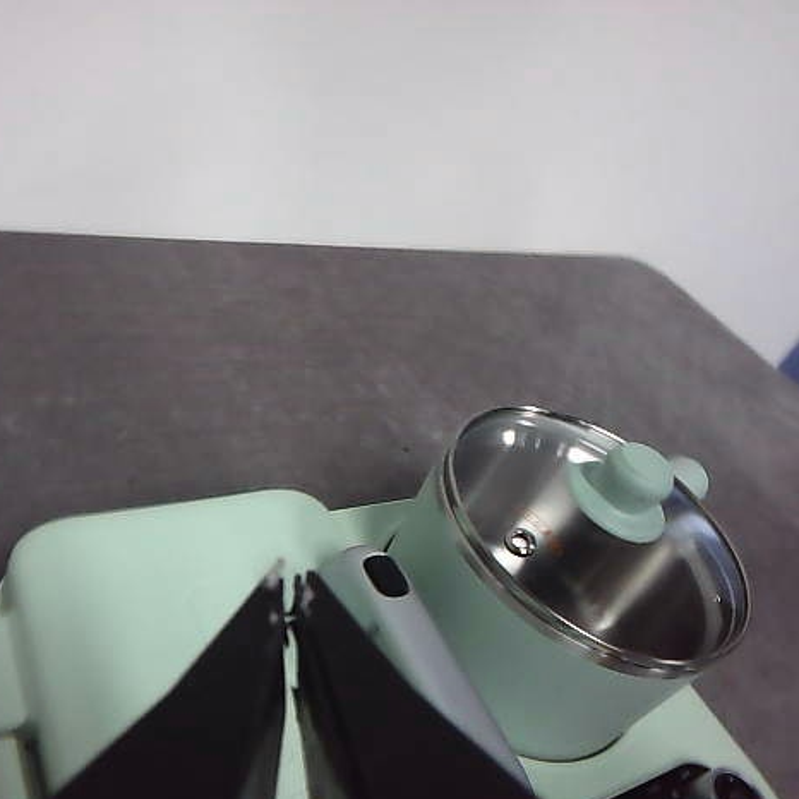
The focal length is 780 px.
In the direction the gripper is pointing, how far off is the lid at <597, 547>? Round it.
Around 25 cm to go.
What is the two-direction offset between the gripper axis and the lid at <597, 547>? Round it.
The gripper should go 17 cm right and 14 cm down.
